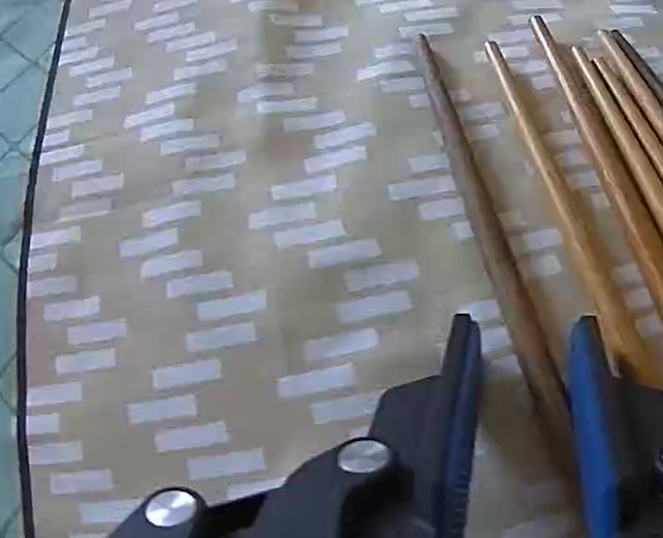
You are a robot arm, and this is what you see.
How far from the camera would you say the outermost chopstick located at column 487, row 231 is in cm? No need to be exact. Roughly 14 cm
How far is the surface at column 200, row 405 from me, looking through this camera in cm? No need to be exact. Roughly 13 cm
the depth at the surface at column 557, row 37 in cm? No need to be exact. Roughly 17 cm
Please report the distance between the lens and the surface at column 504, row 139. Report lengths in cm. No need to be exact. Roughly 15 cm
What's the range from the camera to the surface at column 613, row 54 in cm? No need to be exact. Roughly 16 cm
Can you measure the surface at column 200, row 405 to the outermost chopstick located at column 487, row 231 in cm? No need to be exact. Roughly 7 cm
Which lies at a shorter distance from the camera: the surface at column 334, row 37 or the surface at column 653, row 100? The surface at column 653, row 100
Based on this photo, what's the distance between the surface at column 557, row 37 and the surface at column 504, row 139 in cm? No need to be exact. Roughly 4 cm
